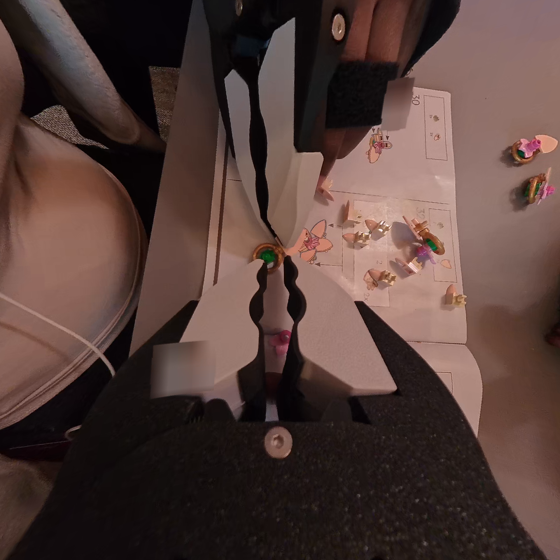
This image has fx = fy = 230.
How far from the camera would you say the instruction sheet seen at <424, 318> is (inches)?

6.3 inches from the camera.

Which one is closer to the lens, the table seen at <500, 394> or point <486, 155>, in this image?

Looks like the table seen at <500, 394>.

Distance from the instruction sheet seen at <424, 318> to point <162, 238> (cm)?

Somewhere around 18.0 centimeters.

